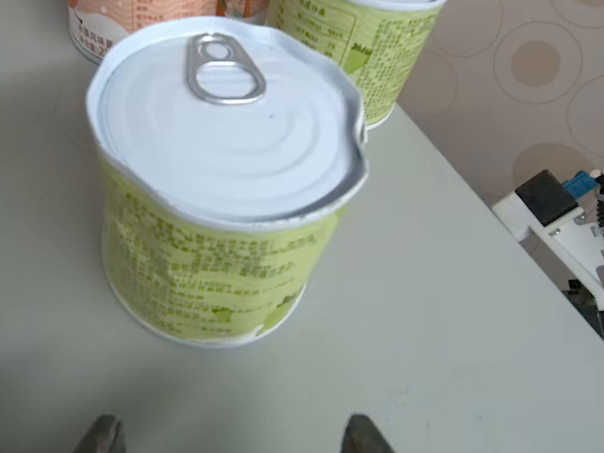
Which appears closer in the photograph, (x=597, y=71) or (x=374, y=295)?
(x=374, y=295)

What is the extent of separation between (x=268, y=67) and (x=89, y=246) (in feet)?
0.273

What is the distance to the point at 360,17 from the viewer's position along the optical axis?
173 millimetres

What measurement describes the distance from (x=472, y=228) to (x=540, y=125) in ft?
1.806

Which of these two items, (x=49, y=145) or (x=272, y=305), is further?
(x=49, y=145)

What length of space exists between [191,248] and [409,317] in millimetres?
97

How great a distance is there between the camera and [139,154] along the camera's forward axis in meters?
0.096

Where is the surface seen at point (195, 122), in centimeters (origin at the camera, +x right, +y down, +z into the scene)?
(-2.7, -2.4, 10.7)

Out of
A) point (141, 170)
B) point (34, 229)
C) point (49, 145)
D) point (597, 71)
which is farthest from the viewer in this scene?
point (597, 71)

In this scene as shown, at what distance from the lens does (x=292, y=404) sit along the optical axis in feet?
0.458

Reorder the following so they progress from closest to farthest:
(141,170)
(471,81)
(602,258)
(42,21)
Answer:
(141,170) < (42,21) < (602,258) < (471,81)

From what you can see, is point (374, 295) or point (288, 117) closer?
point (288, 117)

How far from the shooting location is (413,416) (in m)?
0.150

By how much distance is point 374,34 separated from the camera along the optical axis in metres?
0.178

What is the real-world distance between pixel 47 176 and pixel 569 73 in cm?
65.8

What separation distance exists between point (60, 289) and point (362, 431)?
100 millimetres

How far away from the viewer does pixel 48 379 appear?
0.120m

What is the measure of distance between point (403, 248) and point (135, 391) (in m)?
0.113

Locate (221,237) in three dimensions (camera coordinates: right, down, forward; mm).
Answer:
(-18, 2, 96)

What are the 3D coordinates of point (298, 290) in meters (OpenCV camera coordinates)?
(-0.002, 0.017, 0.135)

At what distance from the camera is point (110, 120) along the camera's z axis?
0.327 ft

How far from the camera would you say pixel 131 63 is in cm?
11.3

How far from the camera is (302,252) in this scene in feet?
0.362
